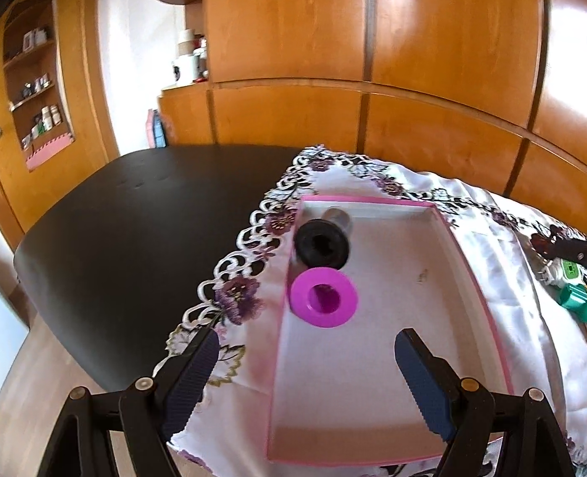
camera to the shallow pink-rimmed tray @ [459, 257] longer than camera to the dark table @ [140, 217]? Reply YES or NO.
NO.
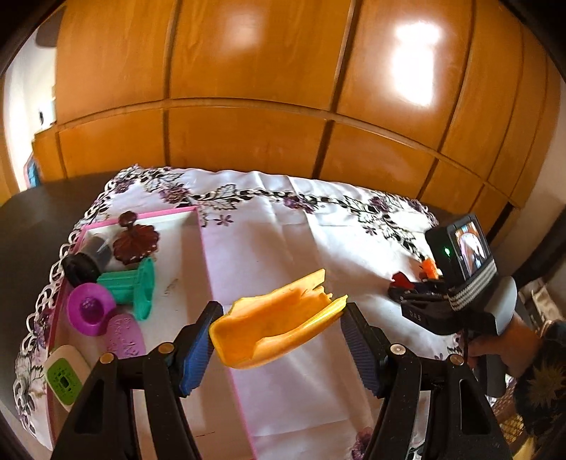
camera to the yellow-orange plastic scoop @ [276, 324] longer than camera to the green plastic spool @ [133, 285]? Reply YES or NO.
NO.
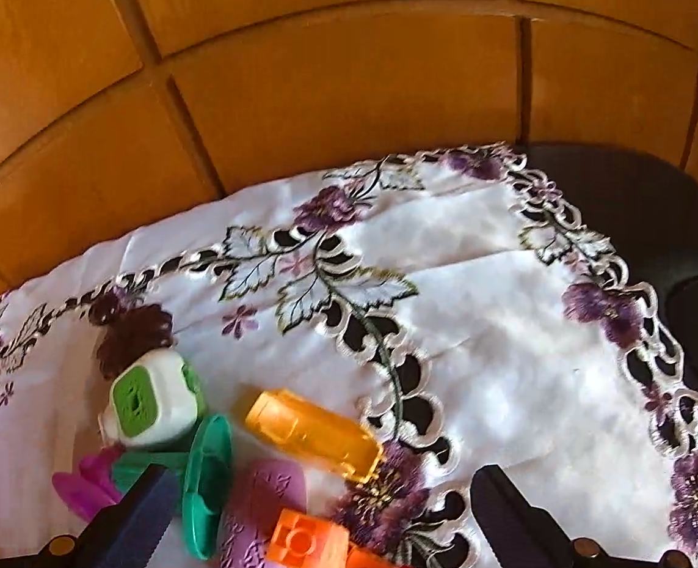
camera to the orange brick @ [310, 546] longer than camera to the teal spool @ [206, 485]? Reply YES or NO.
NO.
